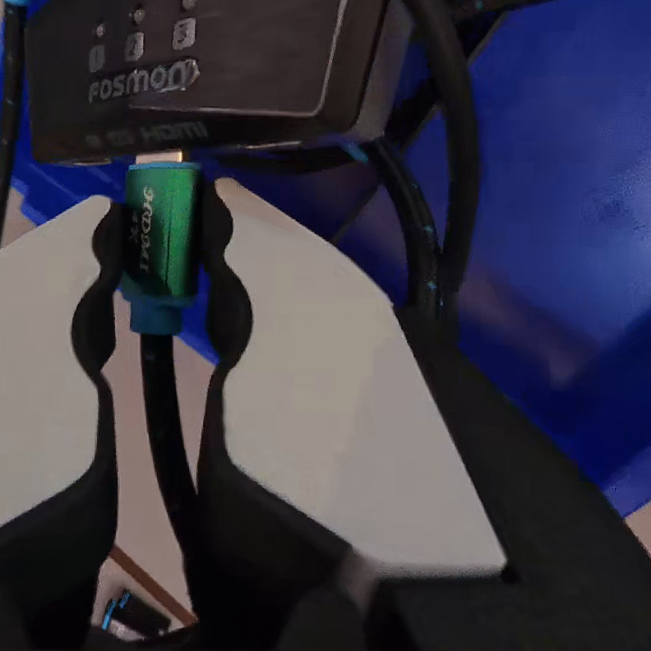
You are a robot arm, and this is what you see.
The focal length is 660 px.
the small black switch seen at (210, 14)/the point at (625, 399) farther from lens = The point at (625, 399).
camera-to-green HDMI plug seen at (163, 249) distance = 0.116 m.
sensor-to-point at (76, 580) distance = 0.074 m.
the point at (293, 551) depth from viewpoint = 0.070 m.
